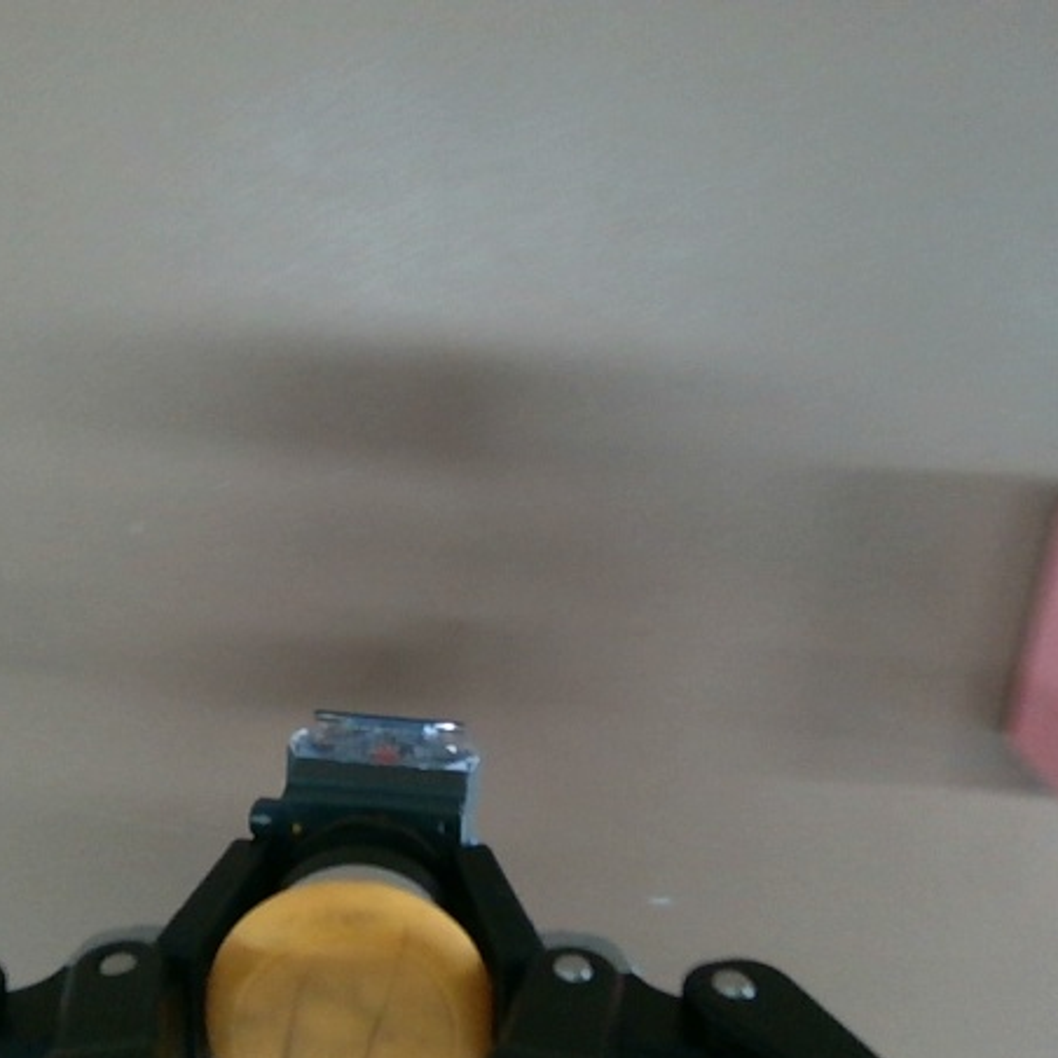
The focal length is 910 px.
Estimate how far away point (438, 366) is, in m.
0.279
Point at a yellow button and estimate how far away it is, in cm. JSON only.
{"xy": [345, 984], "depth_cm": 12.0}
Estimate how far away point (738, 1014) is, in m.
0.104
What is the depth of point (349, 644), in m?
0.303
